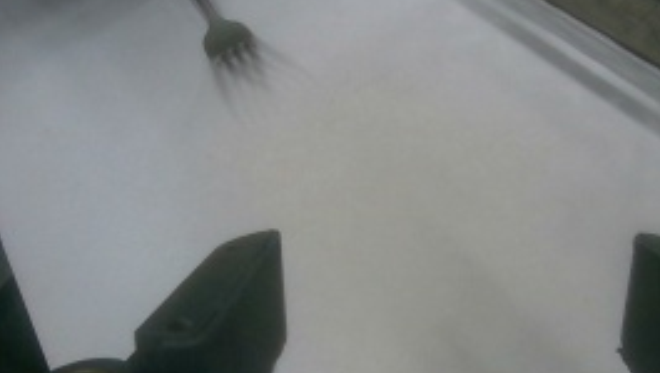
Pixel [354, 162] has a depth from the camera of 8.4 in.
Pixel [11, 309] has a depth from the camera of 11.2 in.
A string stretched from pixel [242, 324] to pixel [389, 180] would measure 5.2 in.
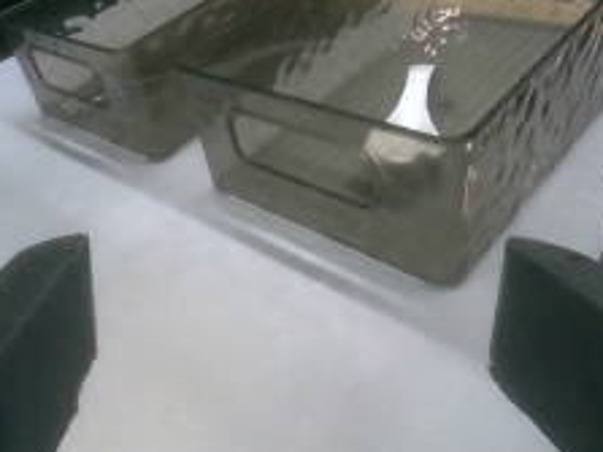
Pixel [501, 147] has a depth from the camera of 9.2 in.
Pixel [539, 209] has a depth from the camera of 11.4 in.
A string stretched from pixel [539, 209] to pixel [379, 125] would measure 4.4 in.
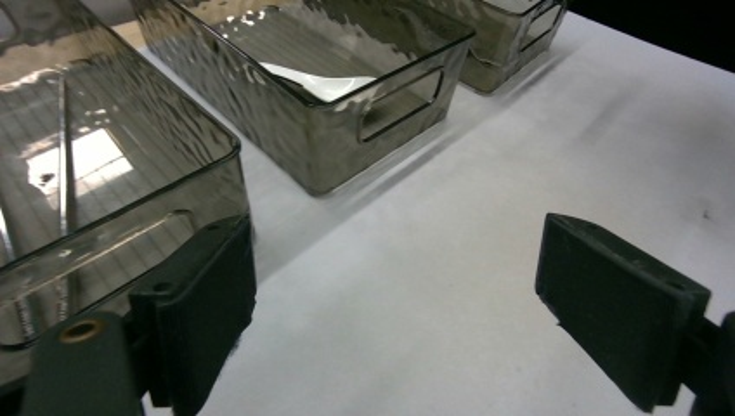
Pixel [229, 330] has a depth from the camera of 3.2 in.
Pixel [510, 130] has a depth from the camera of 12.8 in.
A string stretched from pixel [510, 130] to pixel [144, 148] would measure 11.4 in.
